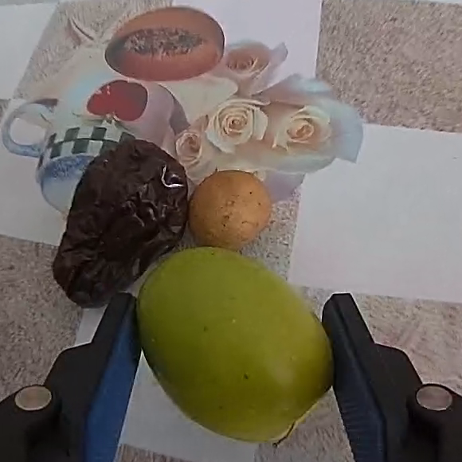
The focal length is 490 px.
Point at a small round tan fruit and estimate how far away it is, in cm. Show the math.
Pixel: (229, 209)
Edge pixels: (189, 203), (271, 215)
Size in the image = √((271 - 189)² + (215 - 203)²) = 83 px
Physical size ≈ 2.5 cm
Distance = focal length × physical size / size in the image = 490 × 2.5 / 83 = 14.8 cm
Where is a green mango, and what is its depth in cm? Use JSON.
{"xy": [233, 350], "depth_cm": 9.5}
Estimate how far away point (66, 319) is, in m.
0.160
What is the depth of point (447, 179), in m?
0.158
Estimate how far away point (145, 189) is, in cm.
14.5
